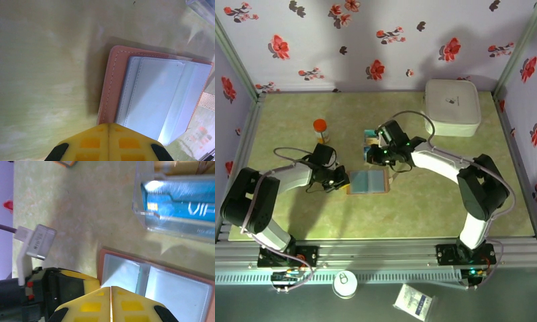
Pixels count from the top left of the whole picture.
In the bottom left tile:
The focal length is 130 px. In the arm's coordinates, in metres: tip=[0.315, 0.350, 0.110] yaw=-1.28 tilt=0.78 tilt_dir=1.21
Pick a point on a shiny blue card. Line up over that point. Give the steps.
Shiny blue card: at (181, 208)
Where the gripper would land: (153, 270)
Gap right in the picture ≈ 0.036 m
Gap up in the picture ≈ 0.065 m
Picture right, in the arm's axes = (cos(yaw), sin(yaw)) = (cos(-1.28), sin(-1.28)) = (0.287, -0.958)
Picture up, in the arm's axes = (-sin(yaw), cos(yaw)) = (0.958, 0.287)
Move = gap right · picture right + gap up · picture up = 0.036 · (0.287, -0.958) + 0.065 · (0.958, 0.287) = (0.073, -0.016) m
Goal = tip + move = (0.315, 0.350) + (0.073, -0.016) = (0.388, 0.334) m
Distance to move = √(0.073² + (-0.016)²) = 0.075 m
Lined up to begin with (within 0.02 m)? 0.075 ≥ 0.02, so no
